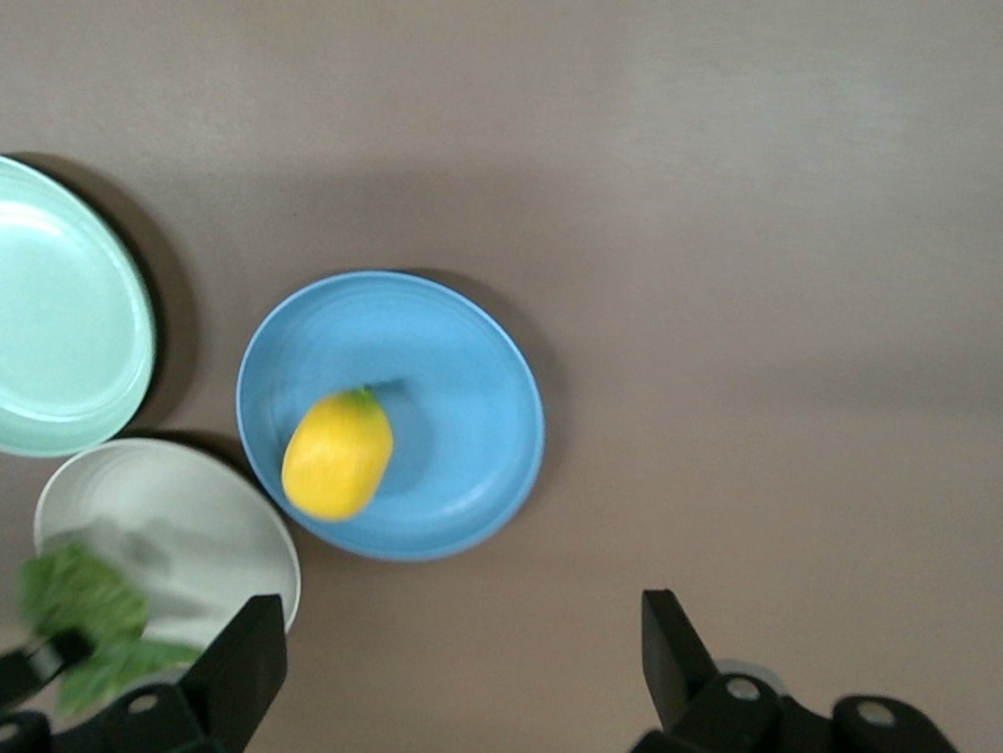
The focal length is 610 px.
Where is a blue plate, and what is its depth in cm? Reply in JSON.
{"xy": [450, 380], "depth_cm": 39.4}
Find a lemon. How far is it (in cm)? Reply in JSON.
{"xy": [339, 447], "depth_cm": 35.2}
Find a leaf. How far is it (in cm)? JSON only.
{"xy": [91, 683], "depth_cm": 42.5}
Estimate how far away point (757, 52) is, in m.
0.326
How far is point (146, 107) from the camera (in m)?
0.365
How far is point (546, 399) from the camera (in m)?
0.404
